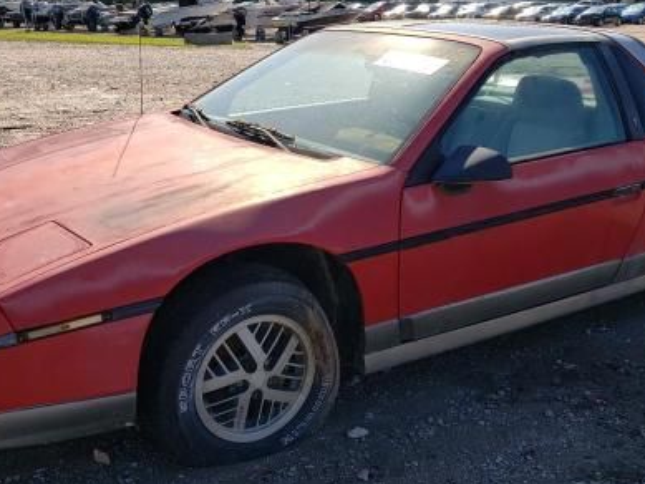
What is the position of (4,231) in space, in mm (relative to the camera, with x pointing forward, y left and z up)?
(2934, 1105, 37)

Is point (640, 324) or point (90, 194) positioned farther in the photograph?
point (640, 324)

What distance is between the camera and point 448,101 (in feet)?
11.2

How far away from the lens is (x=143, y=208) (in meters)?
2.95

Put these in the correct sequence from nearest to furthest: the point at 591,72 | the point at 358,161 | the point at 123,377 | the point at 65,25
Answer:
the point at 123,377, the point at 358,161, the point at 591,72, the point at 65,25

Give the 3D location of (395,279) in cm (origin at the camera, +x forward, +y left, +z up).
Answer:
(323, -28, -14)

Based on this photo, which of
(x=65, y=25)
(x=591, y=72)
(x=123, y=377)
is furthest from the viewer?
(x=65, y=25)

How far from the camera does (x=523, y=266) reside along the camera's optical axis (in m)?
3.62

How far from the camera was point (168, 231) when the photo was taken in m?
2.77

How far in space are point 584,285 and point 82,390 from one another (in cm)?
235

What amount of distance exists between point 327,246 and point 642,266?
6.32 ft

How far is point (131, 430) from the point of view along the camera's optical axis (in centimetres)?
325

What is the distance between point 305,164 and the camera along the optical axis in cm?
325

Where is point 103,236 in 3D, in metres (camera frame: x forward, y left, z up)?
(2.77, 0.72, 0.02)

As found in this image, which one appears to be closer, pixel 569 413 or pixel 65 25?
pixel 569 413

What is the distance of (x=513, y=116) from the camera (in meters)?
3.68

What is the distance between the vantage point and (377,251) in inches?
124

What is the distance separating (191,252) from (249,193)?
0.37 metres

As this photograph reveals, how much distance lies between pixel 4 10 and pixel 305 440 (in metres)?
47.2

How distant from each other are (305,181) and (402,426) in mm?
1061

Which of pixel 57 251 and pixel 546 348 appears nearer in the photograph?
pixel 57 251

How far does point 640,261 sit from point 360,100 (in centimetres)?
163

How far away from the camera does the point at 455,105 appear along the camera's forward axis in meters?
3.41
